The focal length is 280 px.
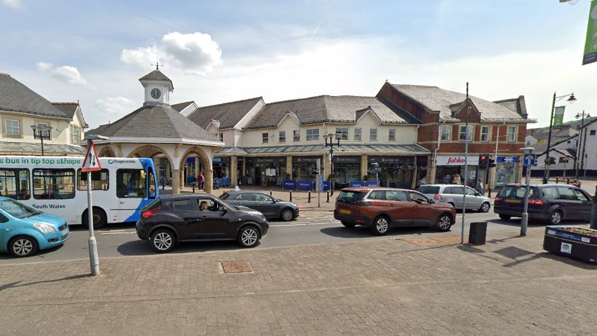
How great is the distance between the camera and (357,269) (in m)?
6.46

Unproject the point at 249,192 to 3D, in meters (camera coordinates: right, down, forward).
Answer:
(-2.22, 1.10, 12.85)

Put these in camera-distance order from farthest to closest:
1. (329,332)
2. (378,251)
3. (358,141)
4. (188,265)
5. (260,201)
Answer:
(358,141)
(260,201)
(378,251)
(188,265)
(329,332)

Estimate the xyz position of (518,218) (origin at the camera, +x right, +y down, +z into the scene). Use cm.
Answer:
(1130, 261, 1452)

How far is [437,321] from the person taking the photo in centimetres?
437

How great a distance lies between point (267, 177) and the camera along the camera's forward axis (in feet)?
103

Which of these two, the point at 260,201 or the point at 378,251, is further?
the point at 260,201

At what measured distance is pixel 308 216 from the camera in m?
14.6

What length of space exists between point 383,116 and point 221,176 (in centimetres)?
1945

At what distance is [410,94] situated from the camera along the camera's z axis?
31922 mm

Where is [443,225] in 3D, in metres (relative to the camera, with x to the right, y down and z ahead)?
(5.67, 2.23, 11.04)

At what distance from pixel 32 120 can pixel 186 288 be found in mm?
31794

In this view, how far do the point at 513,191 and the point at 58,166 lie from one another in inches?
751

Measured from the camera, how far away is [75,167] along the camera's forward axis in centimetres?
1046

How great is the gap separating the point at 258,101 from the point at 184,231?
30.0 metres

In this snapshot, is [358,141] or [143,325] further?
[358,141]

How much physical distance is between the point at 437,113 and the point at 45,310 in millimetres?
29977

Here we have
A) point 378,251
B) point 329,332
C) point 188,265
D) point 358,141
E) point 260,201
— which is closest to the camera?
point 329,332

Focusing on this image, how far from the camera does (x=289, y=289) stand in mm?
5363

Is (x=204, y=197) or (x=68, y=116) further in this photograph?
(x=68, y=116)

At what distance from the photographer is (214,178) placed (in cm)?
3057

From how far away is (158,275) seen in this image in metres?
5.85

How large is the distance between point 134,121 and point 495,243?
2225 cm
